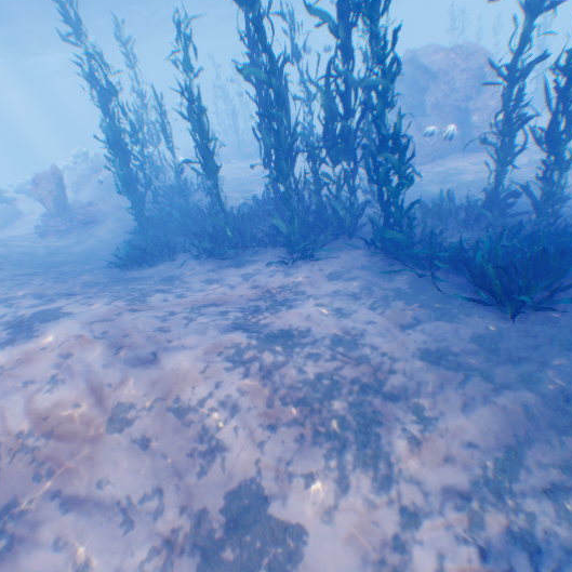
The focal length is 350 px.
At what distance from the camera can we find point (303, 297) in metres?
7.40

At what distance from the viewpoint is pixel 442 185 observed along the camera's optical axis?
43.1 feet

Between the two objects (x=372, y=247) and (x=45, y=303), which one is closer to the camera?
(x=45, y=303)

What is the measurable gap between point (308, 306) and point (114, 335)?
11.9 ft

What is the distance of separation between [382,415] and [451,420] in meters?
0.87

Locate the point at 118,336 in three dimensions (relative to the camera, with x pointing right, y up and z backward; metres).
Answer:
(-2.82, -0.86, -5.60)

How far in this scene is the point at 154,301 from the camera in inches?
285

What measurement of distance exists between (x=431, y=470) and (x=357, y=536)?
1178 mm

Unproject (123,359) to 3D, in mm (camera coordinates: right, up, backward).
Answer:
(-2496, -1136, -5106)

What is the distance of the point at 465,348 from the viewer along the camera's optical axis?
5.52 m

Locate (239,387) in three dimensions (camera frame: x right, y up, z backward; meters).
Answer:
(-0.70, -1.50, -4.97)

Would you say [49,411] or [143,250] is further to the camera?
[143,250]

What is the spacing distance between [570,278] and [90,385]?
8.41m

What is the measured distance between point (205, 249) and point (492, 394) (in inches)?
322

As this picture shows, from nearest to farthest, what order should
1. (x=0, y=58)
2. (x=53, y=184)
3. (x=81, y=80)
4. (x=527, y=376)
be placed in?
(x=527, y=376) < (x=53, y=184) < (x=0, y=58) < (x=81, y=80)

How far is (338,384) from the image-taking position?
5024 mm

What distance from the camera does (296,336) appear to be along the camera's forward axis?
19.5 feet

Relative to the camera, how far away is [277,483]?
4101 millimetres

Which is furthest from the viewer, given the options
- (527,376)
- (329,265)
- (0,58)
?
(0,58)

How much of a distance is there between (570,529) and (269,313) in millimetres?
4970

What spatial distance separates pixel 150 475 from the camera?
4.14 metres

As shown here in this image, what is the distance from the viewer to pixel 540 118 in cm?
2234

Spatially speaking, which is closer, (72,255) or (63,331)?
(63,331)
